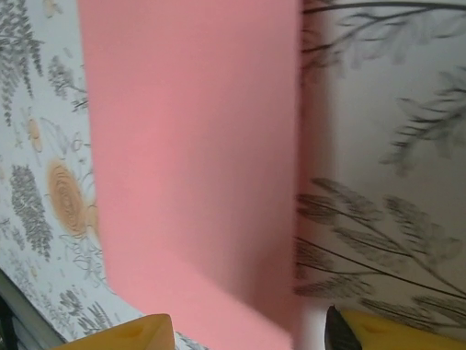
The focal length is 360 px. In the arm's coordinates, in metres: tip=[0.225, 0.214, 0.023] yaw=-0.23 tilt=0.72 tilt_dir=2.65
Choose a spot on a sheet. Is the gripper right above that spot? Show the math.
Sheet: at (190, 127)
Going straight down, the gripper lands at: (282, 305)
Error right in the picture ≈ -0.033 m
Error up in the picture ≈ 0.049 m
Picture right, in the arm's axes = (cos(yaw), sin(yaw)) = (cos(-0.23), sin(-0.23)) = (0.974, -0.228)
Picture up, in the arm's axes = (-sin(yaw), cos(yaw)) = (0.228, 0.974)
Move = error right × picture right + error up × picture up = -0.033 × (0.974, -0.228) + 0.049 × (0.228, 0.974) = (-0.021, 0.055) m
Target = tip + move = (0.225, 0.214) + (-0.021, 0.055) = (0.204, 0.269) m
Length of the move = √((-0.021)² + 0.055²) = 0.059 m
Lined up (within 0.02 m)? 0.059 ≥ 0.02, so no
